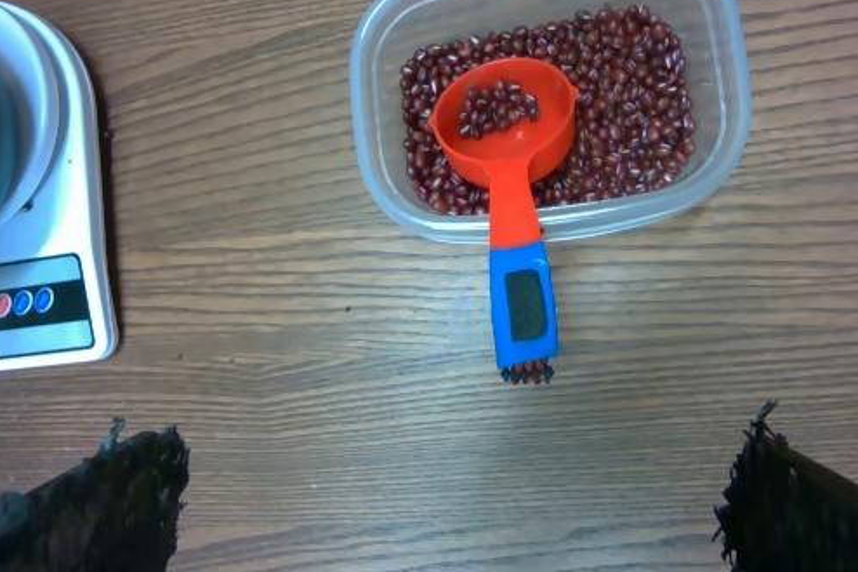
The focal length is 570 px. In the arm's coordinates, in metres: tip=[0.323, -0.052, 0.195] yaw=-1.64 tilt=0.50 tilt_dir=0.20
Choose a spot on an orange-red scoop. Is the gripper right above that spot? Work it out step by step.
Orange-red scoop: at (504, 117)
Spot straight below the gripper: (507, 371)
Offset right in the image ~ -0.008 m
Offset up in the image ~ 0.112 m
Image right, in the arm's axes = (cos(yaw), sin(yaw)) = (cos(-1.64), sin(-1.64)) = (-0.069, -0.998)
Image up, in the arm's axes = (-sin(yaw), cos(yaw)) = (0.998, -0.069)
Move = offset right * image right + offset up * image up = -0.008 * (-0.069, -0.998) + 0.112 * (0.998, -0.069) = (0.112, 0.000) m
Goal = tip + move = (0.323, -0.052) + (0.112, 0.000) = (0.435, -0.052) m
Length of the move = sqrt(0.112**2 + 0.000**2) = 0.112 m
Lined up (within 0.02 m)? 0.112 >= 0.02, so no
